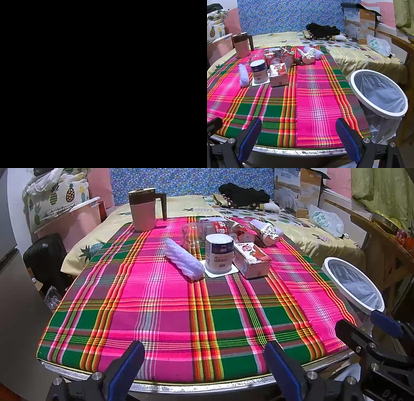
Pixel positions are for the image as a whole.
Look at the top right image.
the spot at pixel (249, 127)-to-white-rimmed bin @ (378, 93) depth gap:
31 centimeters
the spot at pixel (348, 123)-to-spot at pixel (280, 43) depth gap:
76 centimeters
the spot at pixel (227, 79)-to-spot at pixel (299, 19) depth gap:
102 centimeters
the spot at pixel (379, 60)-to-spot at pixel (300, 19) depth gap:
53 centimeters
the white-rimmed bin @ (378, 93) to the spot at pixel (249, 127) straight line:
48 centimeters
